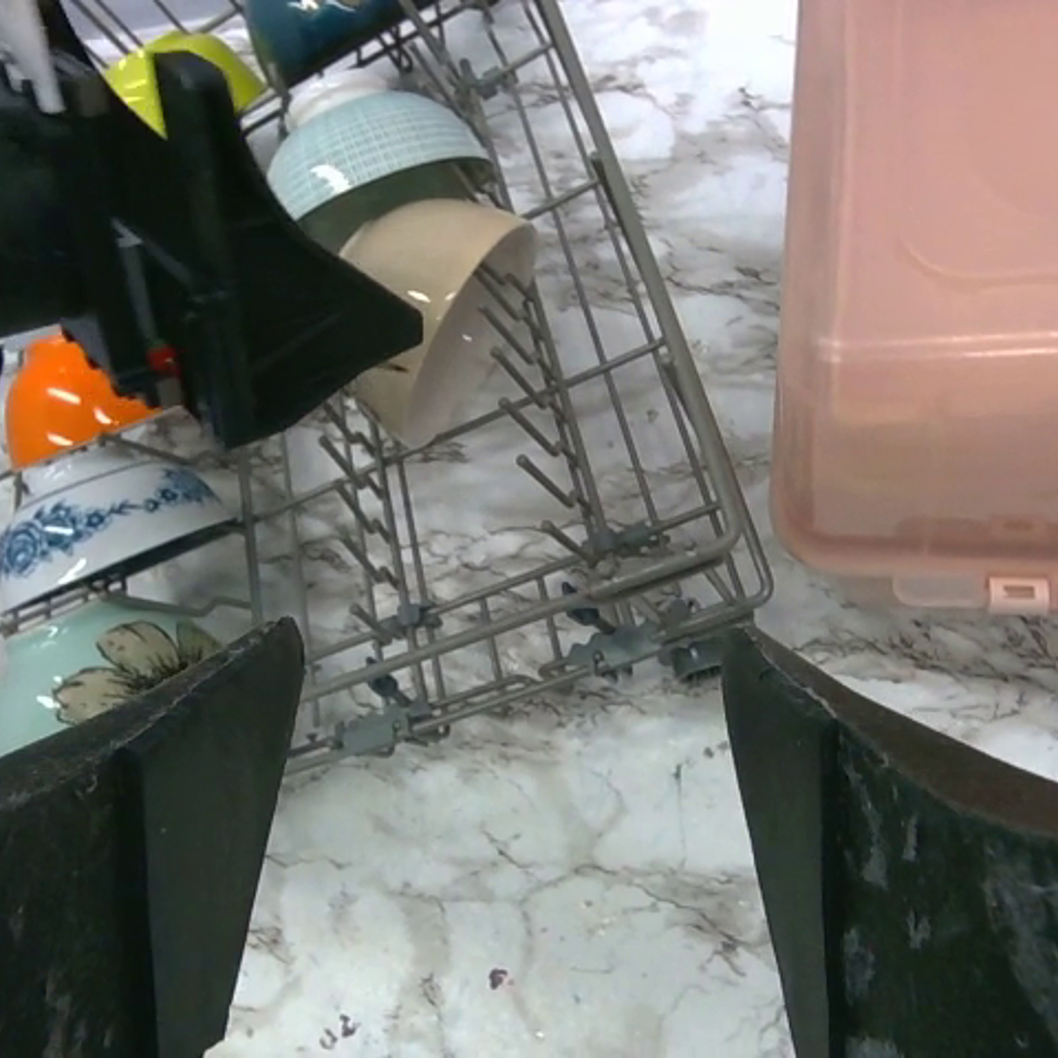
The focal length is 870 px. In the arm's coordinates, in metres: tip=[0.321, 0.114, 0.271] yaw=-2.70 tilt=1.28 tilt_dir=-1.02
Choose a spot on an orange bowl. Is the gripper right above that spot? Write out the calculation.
Orange bowl: pixel (60, 406)
Spot straight below the gripper: (735, 790)
Offset right in the image: about -0.291 m
Offset up in the image: about 0.181 m
Image right, in the arm's axes = (cos(yaw), sin(yaw)) = (cos(-2.70), sin(-2.70)) = (-0.904, -0.427)
Image up, in the arm's axes = (-sin(yaw), cos(yaw)) = (0.427, -0.904)
Move = offset right * image right + offset up * image up = -0.291 * (-0.904, -0.427) + 0.181 * (0.427, -0.904) = (0.340, -0.039) m
Goal = tip + move = (0.321, 0.114) + (0.340, -0.039) = (0.661, 0.075) m
Length of the move = sqrt(0.340^2 + (-0.039)^2) = 0.342 m
Lined up (within 0.02 m)? 0.342 >= 0.02, so no
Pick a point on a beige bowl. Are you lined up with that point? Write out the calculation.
Beige bowl: pixel (428, 247)
Spot straight below the gripper: (735, 790)
Offset right in the image: about -0.083 m
Offset up in the image: about 0.204 m
Image right, in the arm's axes = (cos(yaw), sin(yaw)) = (cos(-2.70), sin(-2.70)) = (-0.904, -0.427)
Image up, in the arm's axes = (-sin(yaw), cos(yaw)) = (0.427, -0.904)
Move = offset right * image right + offset up * image up = -0.083 * (-0.904, -0.427) + 0.204 * (0.427, -0.904) = (0.162, -0.149) m
Goal = tip + move = (0.321, 0.114) + (0.162, -0.149) = (0.483, -0.035) m
Length of the move = sqrt(0.162^2 + (-0.149)^2) = 0.220 m
Lined up (within 0.02 m)? 0.220 >= 0.02, so no
